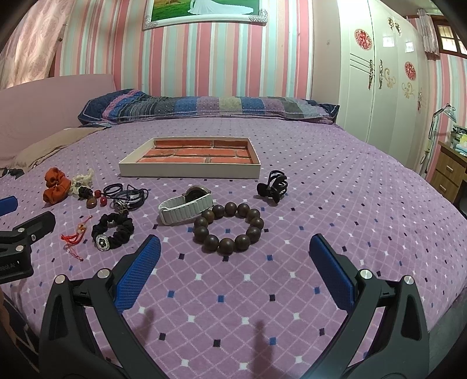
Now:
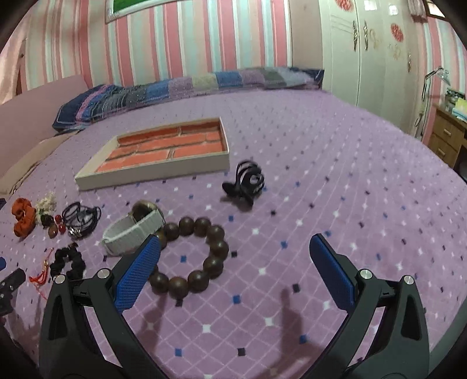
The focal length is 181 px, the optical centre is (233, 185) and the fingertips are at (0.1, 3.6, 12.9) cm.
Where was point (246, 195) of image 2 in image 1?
[274, 194]
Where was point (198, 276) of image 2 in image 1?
[243, 238]
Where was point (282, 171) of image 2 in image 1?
[299, 184]
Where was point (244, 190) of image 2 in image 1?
[274, 190]
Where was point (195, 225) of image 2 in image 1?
[238, 209]
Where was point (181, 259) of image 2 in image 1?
[225, 231]
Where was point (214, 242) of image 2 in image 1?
[254, 218]
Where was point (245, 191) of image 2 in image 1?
[275, 191]
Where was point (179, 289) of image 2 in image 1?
[228, 247]
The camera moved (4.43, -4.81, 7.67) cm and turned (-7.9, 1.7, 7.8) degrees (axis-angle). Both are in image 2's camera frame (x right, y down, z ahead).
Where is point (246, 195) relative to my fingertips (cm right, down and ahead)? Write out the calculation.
In image 1: (274, 194)
Lens distortion: small
Corrected for the turn = (274, 194) rotated by (7.9, -1.7, -7.8) degrees = (268, 164)
Shift in y = 164 - 195 = -31 px
Pixels from centre = 164 - 185 = -21 px
Depth = (focal length * move down - pixels from centre * move ahead) / shift = (181 * (-4.81) - (-21) * 7.67) / (-31) = (-870.61 - (-161.07)) / (-31) = -709.54 / (-31) = 22.9 cm
Right of the camera = (x - centre x) * depth / focal length = (246 - 233) * 22.9 / 181 = 1.6 cm
Down from the camera = (y - centre y) * depth / focal length = (195 - 185) * 22.9 / 181 = 1.3 cm
Offset = (right, down, depth) - fingertips = (1.6, 1.3, 22.9) - (0.1, 3.6, 12.9) = (1.5, -2.3, 10.0) cm
Would the fingertips close on that exact spot? no
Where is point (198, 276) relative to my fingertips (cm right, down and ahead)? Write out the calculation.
In image 1: (243, 238)
Lens distortion: too large to triangulate
Depth by eye ≈ 14.2 cm
Right of the camera ≈ -3.0 cm
Down from the camera ≈ 8.0 cm
Offset = (right, down, depth) - fingertips = (-3.0, 8.0, 14.2) - (0.1, 3.6, 12.9) = (-3.1, 4.4, 1.3) cm
Would the fingertips close on that exact spot? no
